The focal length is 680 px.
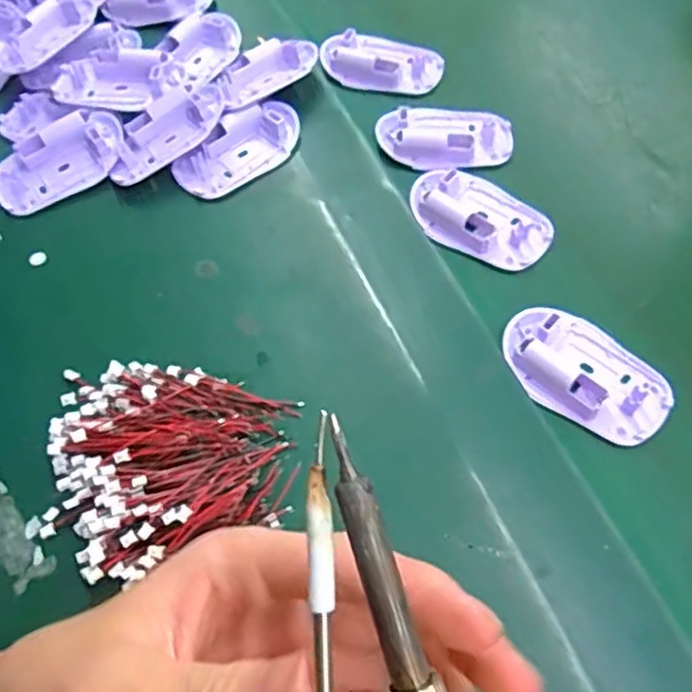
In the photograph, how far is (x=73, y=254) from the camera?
45.4 centimetres

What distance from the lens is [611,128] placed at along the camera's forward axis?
0.500 m

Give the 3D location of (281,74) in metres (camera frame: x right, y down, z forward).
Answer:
(-0.048, -0.201, 0.506)

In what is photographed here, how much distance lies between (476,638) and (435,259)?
0.302 meters

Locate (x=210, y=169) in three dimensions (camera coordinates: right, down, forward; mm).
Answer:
(-94, -123, 475)

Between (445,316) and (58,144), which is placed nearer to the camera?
(445,316)

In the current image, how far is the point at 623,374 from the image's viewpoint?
1.278ft

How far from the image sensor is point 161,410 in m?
0.374

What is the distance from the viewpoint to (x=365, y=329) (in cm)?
40.8

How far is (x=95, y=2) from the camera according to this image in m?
0.560

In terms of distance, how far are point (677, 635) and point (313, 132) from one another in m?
0.387

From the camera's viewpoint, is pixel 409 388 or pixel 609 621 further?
pixel 409 388

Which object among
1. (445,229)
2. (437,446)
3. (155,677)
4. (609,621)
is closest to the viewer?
(155,677)

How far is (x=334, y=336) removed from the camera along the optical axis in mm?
407

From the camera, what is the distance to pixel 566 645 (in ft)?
1.028

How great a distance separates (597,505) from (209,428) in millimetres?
206

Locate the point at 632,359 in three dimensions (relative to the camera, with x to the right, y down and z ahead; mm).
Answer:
(165, 8, 394)

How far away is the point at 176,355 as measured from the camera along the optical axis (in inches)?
15.97

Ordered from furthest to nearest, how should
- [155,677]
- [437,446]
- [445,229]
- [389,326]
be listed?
[445,229], [389,326], [437,446], [155,677]

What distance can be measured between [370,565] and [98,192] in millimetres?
410

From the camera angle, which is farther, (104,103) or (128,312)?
(104,103)

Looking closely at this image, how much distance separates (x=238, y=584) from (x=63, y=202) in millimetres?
364

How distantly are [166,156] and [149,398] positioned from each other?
188 mm
